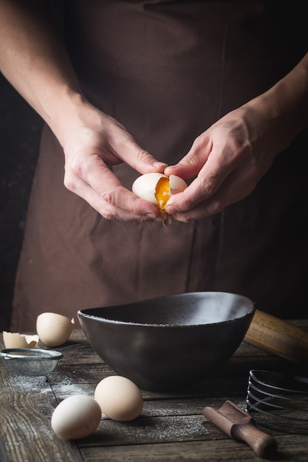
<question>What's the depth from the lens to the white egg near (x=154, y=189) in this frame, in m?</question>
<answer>1.202 metres</answer>
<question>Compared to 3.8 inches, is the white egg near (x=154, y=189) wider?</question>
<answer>no</answer>
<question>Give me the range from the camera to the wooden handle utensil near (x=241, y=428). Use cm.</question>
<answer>95.1 centimetres</answer>
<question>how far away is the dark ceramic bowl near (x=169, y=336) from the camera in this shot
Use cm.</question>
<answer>103.0 centimetres</answer>
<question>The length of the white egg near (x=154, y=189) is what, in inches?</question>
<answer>2.6 inches</answer>
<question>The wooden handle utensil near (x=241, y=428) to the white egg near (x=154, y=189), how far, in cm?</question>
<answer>35.5 centimetres</answer>
